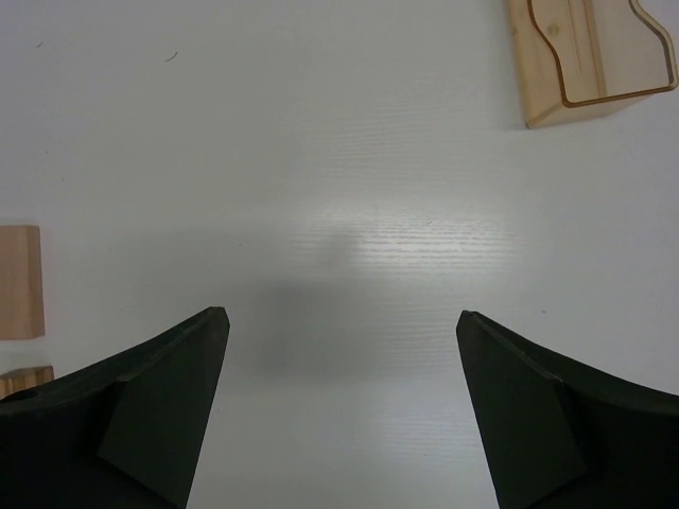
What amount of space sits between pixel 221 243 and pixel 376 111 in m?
0.164

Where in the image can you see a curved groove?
(566, 99)

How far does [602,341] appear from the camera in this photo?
0.344m

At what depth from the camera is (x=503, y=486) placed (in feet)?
0.351

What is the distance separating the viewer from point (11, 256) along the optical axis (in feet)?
1.049

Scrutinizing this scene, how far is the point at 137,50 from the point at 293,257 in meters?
0.208

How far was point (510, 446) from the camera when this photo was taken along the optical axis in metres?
0.102

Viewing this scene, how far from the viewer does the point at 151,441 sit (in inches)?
3.61

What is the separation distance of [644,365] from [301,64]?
376 mm

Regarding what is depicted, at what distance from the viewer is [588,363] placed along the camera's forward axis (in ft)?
1.128

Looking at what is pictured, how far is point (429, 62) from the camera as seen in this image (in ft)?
1.100

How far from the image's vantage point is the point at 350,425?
342 mm

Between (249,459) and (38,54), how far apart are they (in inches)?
14.49

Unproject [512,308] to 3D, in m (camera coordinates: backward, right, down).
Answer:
(-0.342, 0.136, 0.040)

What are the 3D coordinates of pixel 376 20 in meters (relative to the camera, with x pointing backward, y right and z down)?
(-0.333, 0.023, -0.193)
